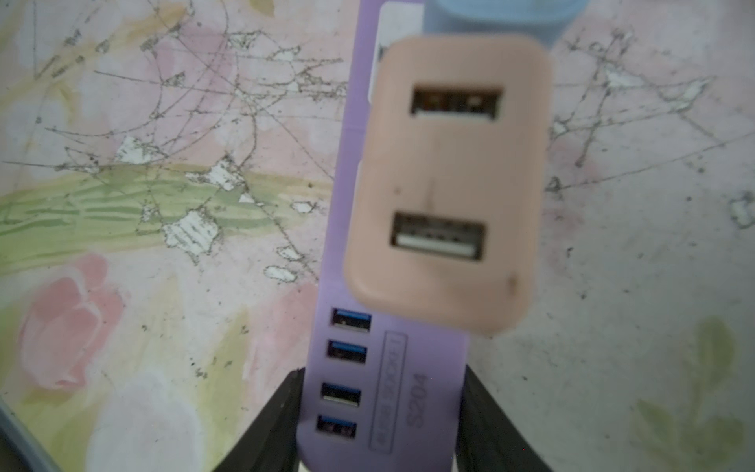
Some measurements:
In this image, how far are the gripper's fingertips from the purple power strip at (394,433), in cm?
My estimate: 1.9 centimeters.
